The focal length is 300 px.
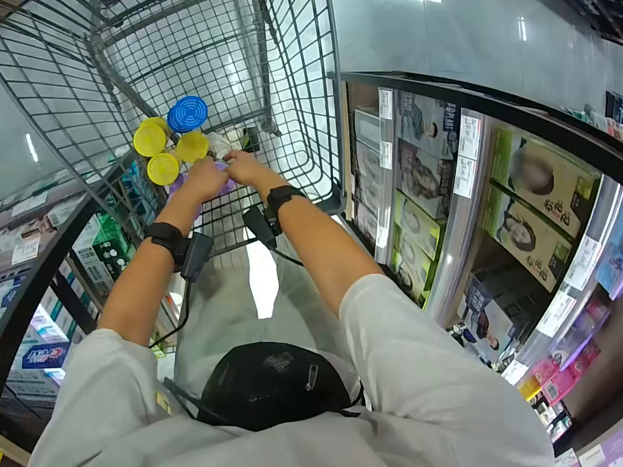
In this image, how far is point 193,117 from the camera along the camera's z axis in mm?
512

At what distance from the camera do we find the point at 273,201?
1.430ft

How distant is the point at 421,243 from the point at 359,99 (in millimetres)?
548

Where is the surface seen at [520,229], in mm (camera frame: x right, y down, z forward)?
(416, -14, 473)

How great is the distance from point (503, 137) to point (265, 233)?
1.578ft

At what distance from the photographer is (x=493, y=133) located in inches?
18.73

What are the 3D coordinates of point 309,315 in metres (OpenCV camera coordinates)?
(-0.002, 0.171, 0.603)

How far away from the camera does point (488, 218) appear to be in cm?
56.1

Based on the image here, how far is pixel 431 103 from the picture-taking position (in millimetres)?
583

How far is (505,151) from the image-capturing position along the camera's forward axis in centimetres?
46.1

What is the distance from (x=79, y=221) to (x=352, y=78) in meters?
0.93

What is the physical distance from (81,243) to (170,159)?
1.141 ft

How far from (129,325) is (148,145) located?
0.37 metres

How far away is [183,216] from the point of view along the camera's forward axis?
40.5 cm

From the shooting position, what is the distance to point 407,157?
2.515ft

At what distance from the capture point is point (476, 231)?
60.3 cm

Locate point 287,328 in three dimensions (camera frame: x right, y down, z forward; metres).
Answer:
(-0.043, 0.177, 0.527)

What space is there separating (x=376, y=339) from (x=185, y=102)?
52.5 centimetres
